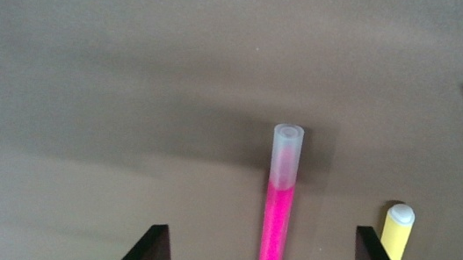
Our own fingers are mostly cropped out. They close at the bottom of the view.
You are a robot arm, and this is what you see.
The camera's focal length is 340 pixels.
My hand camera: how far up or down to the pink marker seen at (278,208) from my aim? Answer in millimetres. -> 7 up
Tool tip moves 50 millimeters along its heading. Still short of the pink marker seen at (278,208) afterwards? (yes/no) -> no
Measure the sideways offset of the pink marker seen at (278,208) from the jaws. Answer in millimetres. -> 8 right
